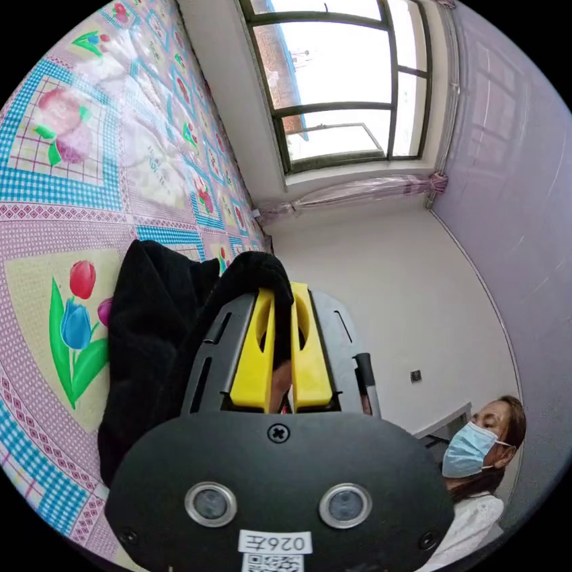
Distance of the surface at <421, 256> from the lens? I need it in feet.
=> roughly 6.1 feet
The surface at <370, 302> from the surface at <351, 169>, distance? I need it in feet.
=> roughly 4.6 feet
The surface at <304, 156> and the surface at <316, 234>: which is further from the camera?
=> the surface at <316, 234>
How distant is the surface at <447, 252> from the surface at <314, 141>? I need it in feet.
=> roughly 6.7 feet
Find the distance between the surface at <314, 141> and the camera. I need it in feet.
=> roughly 5.4 feet
Depth reading at the surface at <351, 169>? I need it in feet.
=> roughly 5.6 feet
What distance is the surface at <370, 302> from the camera at? I need it in feet.
=> roughly 5.6 feet
Looking at this photo, what's the depth of the surface at <447, 252>? I need it in feet.
=> roughly 6.0 feet
